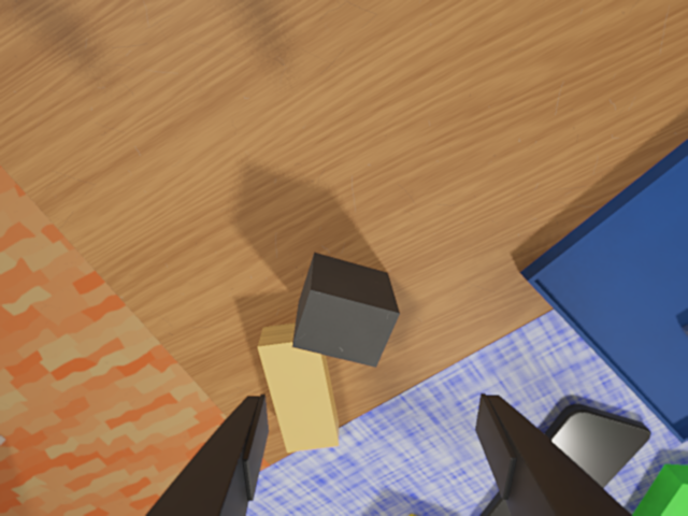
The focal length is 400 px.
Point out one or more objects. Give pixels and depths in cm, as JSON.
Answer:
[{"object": "block", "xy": [345, 311], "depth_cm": 18.6}, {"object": "phone", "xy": [590, 444], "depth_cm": 27.8}]

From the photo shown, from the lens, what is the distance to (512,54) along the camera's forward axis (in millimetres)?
183

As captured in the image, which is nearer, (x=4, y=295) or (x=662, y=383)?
(x=662, y=383)

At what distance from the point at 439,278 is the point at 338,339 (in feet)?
0.24

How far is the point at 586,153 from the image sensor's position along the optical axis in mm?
203

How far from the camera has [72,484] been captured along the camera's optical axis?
4.228 ft

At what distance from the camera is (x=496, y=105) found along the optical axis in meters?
0.19

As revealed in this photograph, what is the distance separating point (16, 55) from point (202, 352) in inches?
6.85

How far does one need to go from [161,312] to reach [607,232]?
25.6 centimetres

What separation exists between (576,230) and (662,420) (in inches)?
6.34

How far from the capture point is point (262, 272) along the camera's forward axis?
22.5 cm

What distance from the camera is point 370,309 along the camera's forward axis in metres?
0.19

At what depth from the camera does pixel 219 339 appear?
0.24 m

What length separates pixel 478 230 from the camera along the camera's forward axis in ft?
0.72

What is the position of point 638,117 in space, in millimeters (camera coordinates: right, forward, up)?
(145, 196, 69)

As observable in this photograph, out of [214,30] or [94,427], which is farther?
[94,427]

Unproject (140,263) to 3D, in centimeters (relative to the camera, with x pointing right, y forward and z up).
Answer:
(-11.3, 22.0, -0.3)
